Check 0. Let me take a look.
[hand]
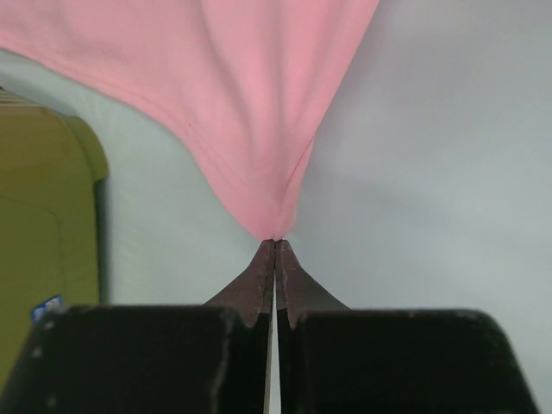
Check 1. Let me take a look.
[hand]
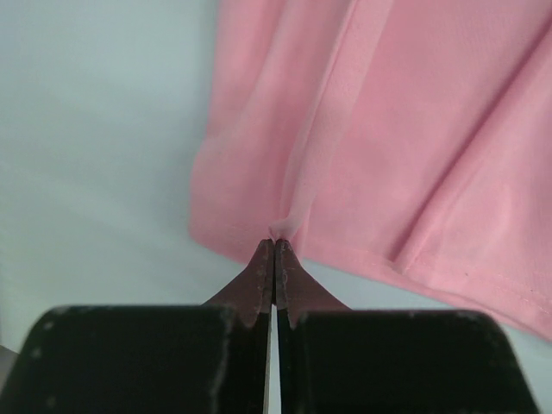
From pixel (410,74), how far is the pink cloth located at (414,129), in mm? 24 millimeters
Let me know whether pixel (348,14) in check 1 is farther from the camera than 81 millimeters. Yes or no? yes
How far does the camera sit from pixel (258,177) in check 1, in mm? 188 millimeters
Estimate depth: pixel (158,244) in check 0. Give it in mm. 328 millimeters
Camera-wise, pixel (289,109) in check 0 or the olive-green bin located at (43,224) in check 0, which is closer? pixel (289,109) in check 0
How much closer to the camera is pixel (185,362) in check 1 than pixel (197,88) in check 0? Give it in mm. 203 millimeters
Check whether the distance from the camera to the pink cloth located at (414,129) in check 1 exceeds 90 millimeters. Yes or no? yes
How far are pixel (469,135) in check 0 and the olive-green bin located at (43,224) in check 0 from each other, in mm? 312 millimeters
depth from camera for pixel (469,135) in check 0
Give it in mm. 180 millimeters
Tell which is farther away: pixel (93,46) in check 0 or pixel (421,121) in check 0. pixel (93,46) in check 0
